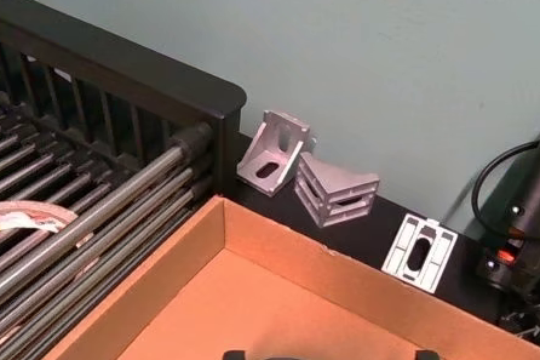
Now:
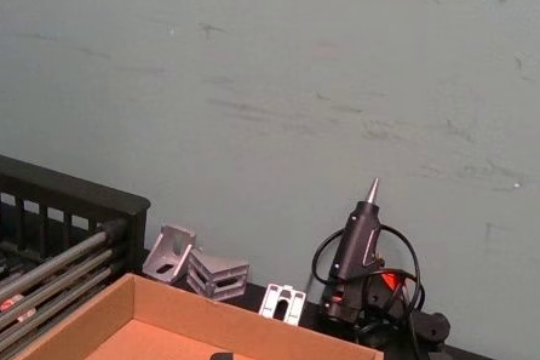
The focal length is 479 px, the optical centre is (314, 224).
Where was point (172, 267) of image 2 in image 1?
[277, 168]
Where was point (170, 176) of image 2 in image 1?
[277, 40]
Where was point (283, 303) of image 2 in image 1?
[424, 243]
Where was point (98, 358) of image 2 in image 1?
[179, 309]
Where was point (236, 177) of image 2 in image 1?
[371, 49]
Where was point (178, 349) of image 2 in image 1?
[280, 302]
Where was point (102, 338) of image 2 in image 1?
[184, 281]
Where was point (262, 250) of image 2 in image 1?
[397, 155]
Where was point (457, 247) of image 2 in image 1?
out of view
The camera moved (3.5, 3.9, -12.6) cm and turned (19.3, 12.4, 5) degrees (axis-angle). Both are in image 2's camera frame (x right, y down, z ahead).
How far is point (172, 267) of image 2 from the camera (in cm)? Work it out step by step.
Same point in image 1: (277, 168)
Lens distortion: small
Without the rotation = (277, 168) rotated by (-19.3, -12.4, -5) degrees = (169, 341)
Parallax in y = 341 − 267 = 74 px
Pixels from centre = 341 − 224 = 117 px
Depth = (focal length × move down − pixels from centre × move ahead) ÷ parallax = (479 × 3.9 − 117 × (-12.6)) ÷ 74 = (1868.1 − (-1474.2)) ÷ 74 = 3342.3 ÷ 74 = 45.2 cm
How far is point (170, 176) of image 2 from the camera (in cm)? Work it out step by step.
Same point in image 1: (277, 40)
Lens distortion: small
Without the rotation = (277, 40) rotated by (-19.3, -12.4, -5) degrees = (166, 214)
Parallax in y = 214 − 176 = 38 px
Pixels from centre = 214 − 224 = -10 px
Depth = (focal length × move down − pixels from centre × move ahead) ÷ parallax = (479 × 3.9 − (-10) × (-12.6)) ÷ 38 = (1868.1 − 126) ÷ 38 = 1742.1 ÷ 38 = 45.8 cm
